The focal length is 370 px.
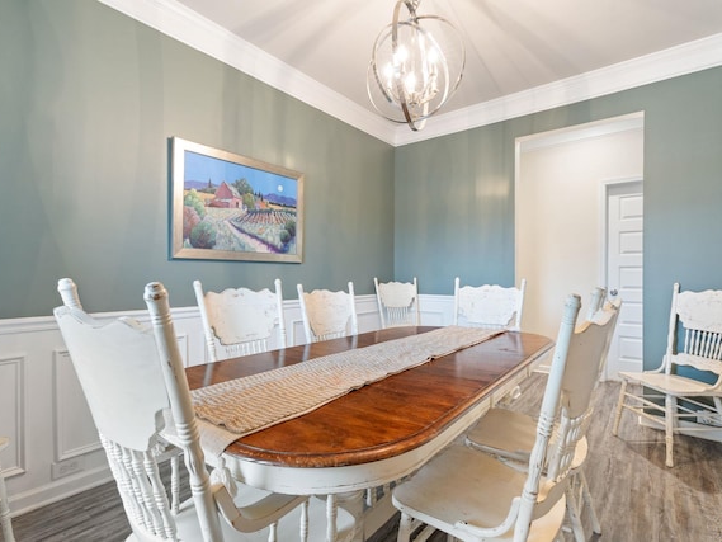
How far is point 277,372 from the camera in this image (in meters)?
1.35

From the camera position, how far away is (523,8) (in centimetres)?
229

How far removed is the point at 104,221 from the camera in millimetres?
2077

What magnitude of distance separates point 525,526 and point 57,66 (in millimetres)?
2704

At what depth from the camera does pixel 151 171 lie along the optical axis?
226 centimetres

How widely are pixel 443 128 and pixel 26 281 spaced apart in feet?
11.7

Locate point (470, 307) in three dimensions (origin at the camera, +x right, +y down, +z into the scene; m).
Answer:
(0.78, 0.26, 2.65)

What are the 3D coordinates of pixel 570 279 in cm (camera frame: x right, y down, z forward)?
(245, 10, 433)

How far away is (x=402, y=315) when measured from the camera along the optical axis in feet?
10.9

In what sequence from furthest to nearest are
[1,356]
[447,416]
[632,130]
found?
[632,130] → [1,356] → [447,416]

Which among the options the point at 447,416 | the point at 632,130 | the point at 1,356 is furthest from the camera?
the point at 632,130

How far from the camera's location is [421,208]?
4.11 m

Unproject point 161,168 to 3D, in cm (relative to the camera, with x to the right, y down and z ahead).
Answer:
(-122, -63, 231)

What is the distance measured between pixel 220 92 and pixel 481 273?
8.98 ft

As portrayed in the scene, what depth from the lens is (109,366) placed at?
0.71 m

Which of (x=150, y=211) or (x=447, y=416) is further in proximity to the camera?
(x=150, y=211)

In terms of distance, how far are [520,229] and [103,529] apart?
15.2ft

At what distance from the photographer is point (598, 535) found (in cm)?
158

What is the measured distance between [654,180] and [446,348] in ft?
7.92

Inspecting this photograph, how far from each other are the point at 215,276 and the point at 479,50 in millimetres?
2514

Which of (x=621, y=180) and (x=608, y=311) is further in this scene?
(x=621, y=180)

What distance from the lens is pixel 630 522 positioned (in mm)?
1665

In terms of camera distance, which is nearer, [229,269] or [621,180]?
[229,269]
